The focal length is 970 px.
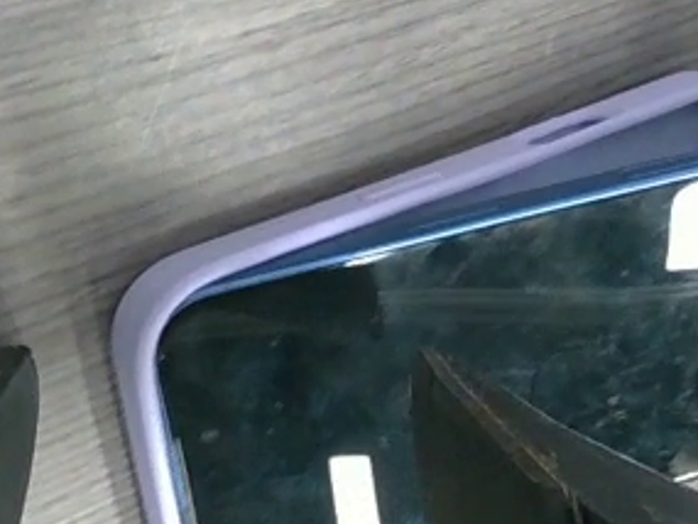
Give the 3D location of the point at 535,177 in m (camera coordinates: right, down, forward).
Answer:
(0.035, -0.016, 0.186)

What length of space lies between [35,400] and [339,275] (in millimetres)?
52

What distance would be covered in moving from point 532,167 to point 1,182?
0.320 ft

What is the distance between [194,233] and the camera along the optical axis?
16.1 cm

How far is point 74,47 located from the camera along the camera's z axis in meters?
0.14

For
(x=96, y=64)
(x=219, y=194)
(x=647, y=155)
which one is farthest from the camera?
(x=647, y=155)

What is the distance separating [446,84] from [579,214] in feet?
0.12

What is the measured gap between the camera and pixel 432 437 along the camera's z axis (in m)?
0.14

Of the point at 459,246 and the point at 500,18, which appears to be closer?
the point at 459,246

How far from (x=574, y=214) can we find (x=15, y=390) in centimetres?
9.6

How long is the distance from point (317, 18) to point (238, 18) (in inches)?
0.60

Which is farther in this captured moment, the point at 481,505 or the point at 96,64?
the point at 96,64

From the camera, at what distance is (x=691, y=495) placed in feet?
0.30

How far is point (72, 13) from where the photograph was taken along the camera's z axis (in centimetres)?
13.5

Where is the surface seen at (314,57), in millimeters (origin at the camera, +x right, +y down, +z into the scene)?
(-6, -35, 163)

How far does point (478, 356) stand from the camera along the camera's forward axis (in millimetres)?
176

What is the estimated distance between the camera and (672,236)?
0.18 meters

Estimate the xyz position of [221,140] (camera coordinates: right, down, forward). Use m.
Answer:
(-0.021, -0.020, 0.157)

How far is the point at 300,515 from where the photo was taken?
0.575 ft

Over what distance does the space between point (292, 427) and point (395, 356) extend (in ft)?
0.07

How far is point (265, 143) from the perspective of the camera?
0.16 meters

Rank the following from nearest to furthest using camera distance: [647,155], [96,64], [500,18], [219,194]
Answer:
[96,64] → [219,194] → [500,18] → [647,155]
